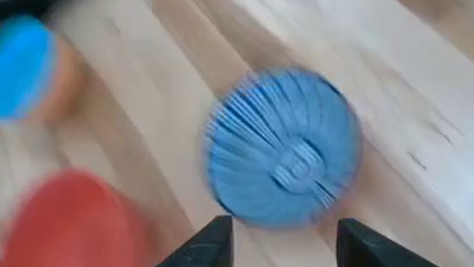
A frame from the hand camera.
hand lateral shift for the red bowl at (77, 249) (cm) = 18 to the left
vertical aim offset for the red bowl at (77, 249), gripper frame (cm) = 17 down
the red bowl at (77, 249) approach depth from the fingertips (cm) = 26
